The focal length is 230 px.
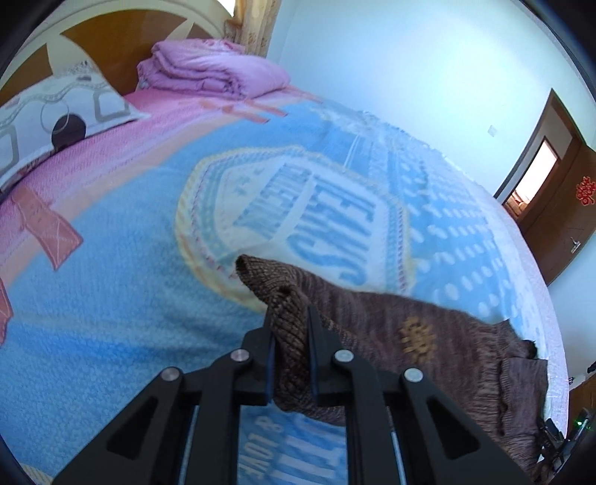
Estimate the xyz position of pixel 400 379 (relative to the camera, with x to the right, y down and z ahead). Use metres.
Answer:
(0.036, 0.042, 0.061)

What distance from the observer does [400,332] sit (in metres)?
0.19

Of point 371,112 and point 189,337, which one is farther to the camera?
point 371,112

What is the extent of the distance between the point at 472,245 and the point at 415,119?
177.2 cm

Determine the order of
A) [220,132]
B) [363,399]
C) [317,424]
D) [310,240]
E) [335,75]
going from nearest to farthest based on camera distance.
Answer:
[363,399] → [317,424] → [310,240] → [220,132] → [335,75]

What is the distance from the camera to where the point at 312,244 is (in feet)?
0.80

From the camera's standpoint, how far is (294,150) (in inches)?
15.06

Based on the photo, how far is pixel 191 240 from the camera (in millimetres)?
200

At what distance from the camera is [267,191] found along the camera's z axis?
11.18 inches

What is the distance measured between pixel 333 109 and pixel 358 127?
0.637ft

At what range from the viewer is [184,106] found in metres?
0.42

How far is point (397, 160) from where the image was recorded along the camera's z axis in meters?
0.54

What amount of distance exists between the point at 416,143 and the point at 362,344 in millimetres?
1092

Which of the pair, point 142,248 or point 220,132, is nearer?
point 142,248

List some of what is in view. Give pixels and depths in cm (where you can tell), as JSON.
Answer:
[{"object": "wooden headboard", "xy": [112, 37]}, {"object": "patterned pillow", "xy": [56, 116]}, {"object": "small brown knitted sweater", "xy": [410, 336], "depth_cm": 19.0}, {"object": "folded pink quilt", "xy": [212, 75], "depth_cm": 51.3}]

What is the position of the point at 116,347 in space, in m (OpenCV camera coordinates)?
(-0.124, 0.066, 0.117)

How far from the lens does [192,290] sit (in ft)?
0.56

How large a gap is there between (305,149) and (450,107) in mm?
1957
